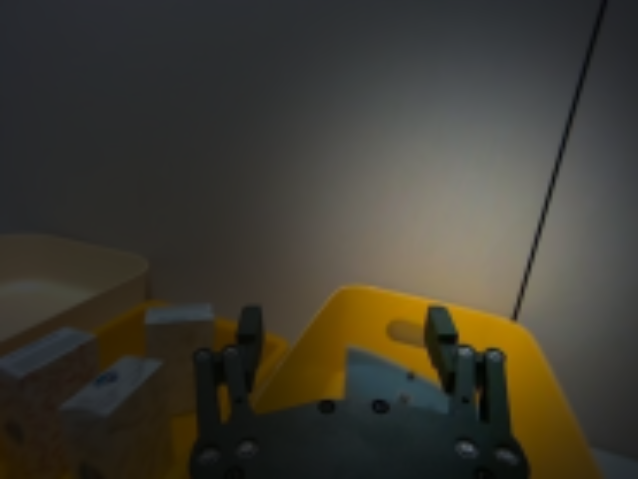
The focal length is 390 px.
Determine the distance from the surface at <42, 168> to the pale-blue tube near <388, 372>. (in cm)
60.1
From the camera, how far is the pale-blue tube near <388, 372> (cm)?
19.7
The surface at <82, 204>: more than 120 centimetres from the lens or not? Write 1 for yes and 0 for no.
0
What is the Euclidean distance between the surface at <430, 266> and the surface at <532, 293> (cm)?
10.4
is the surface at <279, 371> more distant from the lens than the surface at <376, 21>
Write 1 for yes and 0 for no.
0
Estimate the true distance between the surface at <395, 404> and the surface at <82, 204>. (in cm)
58.3
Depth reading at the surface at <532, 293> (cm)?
39.9
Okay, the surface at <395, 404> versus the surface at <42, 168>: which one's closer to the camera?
surface at <395, 404>
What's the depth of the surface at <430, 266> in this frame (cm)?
42.6
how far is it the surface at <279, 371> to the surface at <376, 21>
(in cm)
33.4
